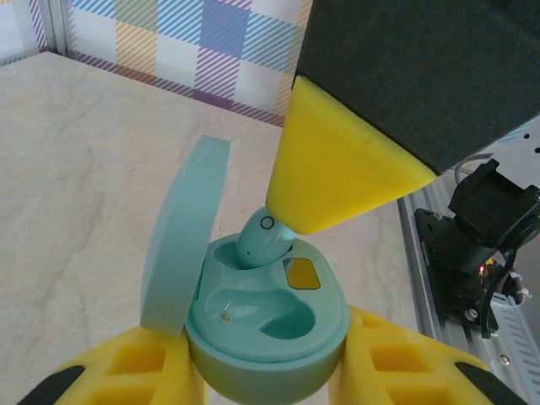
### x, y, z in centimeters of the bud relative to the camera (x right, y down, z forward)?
(0.0, 1.0, 9.3)

